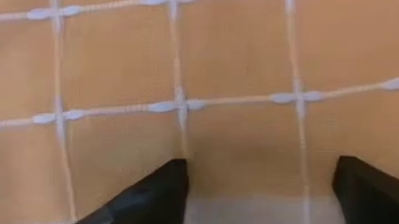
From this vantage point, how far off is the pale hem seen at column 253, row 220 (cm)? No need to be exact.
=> 11
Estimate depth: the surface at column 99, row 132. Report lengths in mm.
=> 111
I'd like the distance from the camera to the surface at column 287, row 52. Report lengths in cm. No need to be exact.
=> 11
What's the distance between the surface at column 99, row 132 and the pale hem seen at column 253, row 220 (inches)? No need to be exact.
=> 2
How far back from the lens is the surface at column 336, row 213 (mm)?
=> 105
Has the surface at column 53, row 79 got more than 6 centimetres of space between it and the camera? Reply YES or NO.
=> YES
